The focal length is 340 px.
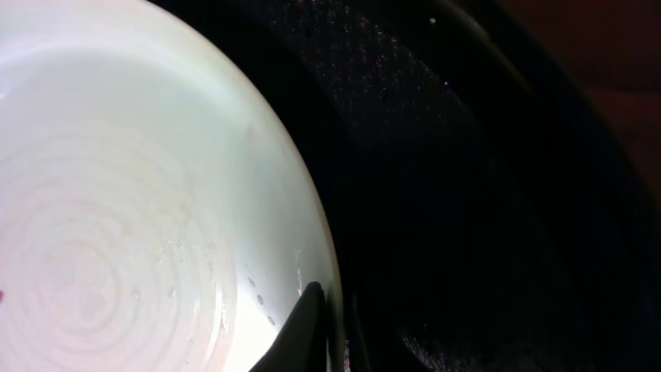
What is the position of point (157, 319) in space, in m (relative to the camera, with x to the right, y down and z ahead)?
(-0.056, 0.045, 0.110)

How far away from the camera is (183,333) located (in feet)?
0.35

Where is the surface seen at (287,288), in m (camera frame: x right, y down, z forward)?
(-0.012, 0.032, 0.103)

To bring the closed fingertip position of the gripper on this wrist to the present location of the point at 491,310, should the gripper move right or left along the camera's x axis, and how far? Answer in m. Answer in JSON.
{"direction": "right", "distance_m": 0.048}

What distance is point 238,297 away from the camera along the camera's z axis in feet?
0.35

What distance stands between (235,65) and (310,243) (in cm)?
5.9

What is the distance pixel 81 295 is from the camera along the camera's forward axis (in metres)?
0.12

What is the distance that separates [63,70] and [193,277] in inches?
3.39

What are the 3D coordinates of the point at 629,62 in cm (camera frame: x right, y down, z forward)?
(8.3, -3.4, 9.1)

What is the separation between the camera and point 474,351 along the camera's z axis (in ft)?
0.32

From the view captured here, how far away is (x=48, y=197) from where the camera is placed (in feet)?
0.39

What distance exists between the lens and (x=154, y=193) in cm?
11.2

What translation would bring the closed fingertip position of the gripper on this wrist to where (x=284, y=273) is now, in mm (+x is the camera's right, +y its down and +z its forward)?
(-13, -8, 8)

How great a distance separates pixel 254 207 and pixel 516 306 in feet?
0.27

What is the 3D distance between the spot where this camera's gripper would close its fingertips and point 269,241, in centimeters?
2.6

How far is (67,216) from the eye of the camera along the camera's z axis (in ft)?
0.39

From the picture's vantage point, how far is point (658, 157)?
0.299ft

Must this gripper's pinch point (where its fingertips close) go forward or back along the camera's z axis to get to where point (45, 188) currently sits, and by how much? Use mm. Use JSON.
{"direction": "forward", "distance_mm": 24}

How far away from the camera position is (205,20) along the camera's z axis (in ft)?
0.35

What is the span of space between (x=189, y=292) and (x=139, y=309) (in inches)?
0.77

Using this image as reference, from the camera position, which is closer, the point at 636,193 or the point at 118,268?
the point at 636,193

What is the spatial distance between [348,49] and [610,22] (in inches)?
2.86

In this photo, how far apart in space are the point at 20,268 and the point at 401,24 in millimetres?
155

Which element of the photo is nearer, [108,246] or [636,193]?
[636,193]
